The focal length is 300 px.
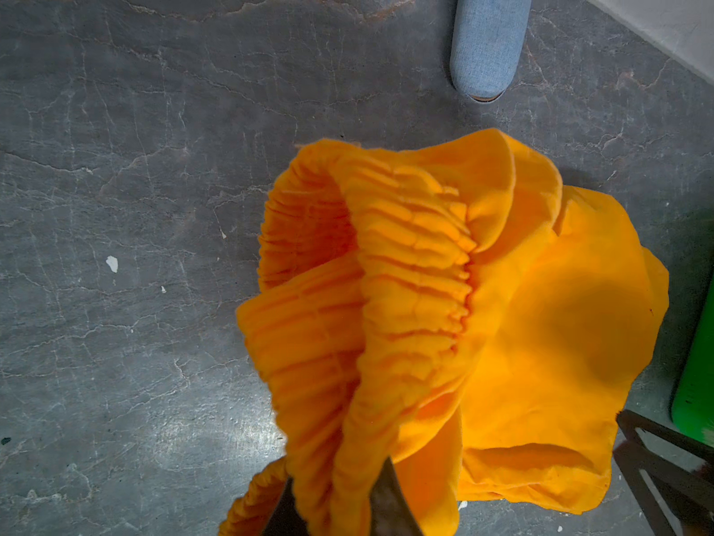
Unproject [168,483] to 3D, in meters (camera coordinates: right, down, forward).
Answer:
(-0.139, 0.147, 0.220)

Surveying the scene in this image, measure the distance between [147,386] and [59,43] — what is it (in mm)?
212

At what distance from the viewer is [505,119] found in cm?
29.5

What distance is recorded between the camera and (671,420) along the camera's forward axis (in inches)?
17.67

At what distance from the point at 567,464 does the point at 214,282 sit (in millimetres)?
399

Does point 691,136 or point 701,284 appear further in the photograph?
point 701,284

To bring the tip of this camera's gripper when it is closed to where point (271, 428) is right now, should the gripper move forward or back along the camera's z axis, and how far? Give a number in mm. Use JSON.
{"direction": "forward", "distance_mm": 148}

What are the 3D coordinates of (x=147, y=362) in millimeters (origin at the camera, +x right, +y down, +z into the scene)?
(-148, 61, 207)

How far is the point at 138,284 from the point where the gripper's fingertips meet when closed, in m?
0.182

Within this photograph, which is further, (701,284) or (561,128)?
(701,284)

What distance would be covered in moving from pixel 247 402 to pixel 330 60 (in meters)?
0.258

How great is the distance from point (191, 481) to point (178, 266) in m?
0.152

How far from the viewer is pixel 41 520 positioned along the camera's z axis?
0.195 metres

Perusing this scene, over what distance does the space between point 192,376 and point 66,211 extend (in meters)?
0.130

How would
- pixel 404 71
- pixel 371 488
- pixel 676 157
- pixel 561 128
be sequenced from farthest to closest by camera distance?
pixel 676 157 > pixel 561 128 > pixel 404 71 > pixel 371 488

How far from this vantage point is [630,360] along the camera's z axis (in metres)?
0.367

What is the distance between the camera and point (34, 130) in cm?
17.1

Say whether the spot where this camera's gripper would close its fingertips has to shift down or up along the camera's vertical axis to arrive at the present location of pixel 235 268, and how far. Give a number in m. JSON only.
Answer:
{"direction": "up", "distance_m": 0.047}

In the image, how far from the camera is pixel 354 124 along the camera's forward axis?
0.241m

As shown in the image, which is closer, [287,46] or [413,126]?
[287,46]

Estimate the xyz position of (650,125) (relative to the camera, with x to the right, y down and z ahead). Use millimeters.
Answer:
(356, -163, 374)

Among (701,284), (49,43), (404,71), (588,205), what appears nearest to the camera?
(49,43)

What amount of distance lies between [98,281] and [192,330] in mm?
66

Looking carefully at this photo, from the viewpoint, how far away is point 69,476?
7.78 inches

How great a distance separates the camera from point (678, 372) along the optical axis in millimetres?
445

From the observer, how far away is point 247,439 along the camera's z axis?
238 millimetres

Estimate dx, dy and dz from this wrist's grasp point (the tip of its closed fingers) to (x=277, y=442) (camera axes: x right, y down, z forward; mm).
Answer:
(-60, 85, 151)
